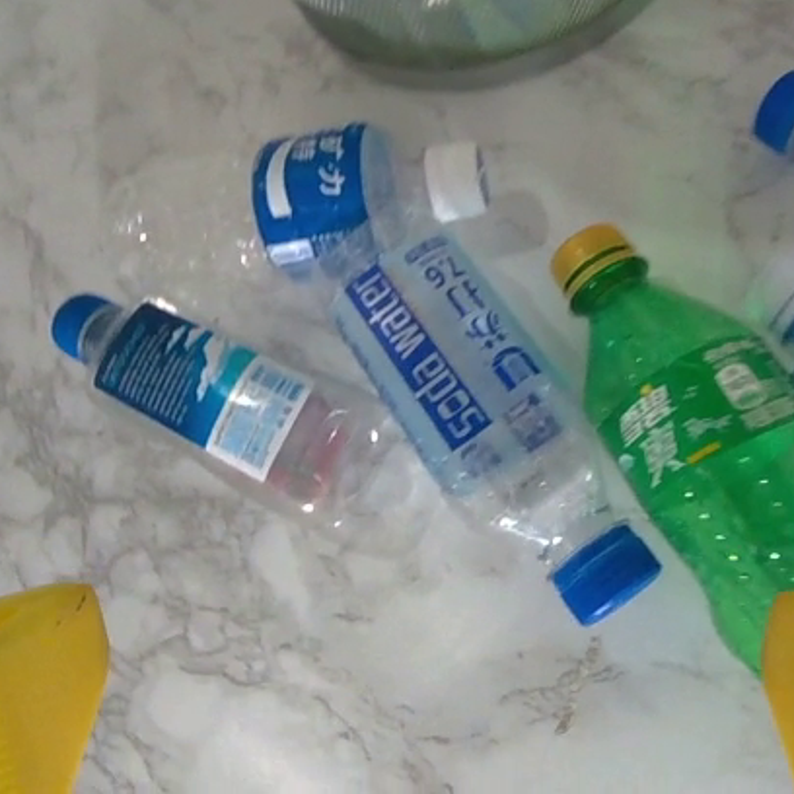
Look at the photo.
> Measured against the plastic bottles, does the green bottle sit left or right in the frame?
right
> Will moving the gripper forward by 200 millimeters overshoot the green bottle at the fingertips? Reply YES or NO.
YES
